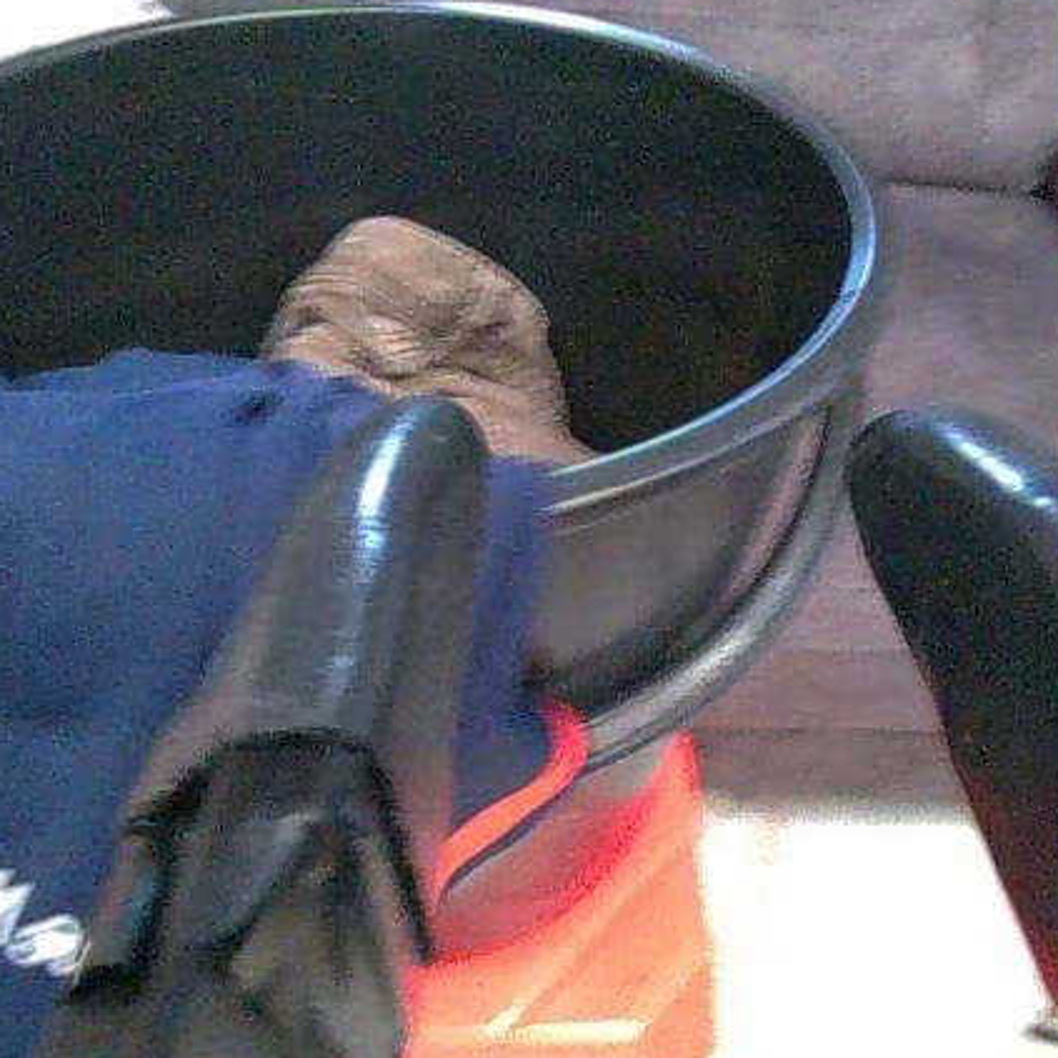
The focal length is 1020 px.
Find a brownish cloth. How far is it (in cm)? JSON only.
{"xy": [398, 308], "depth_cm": 43.1}
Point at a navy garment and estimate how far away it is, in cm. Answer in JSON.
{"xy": [43, 546], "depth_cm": 16.3}
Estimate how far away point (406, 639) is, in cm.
6.7
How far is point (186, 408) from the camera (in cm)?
17.1
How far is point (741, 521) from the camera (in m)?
0.22
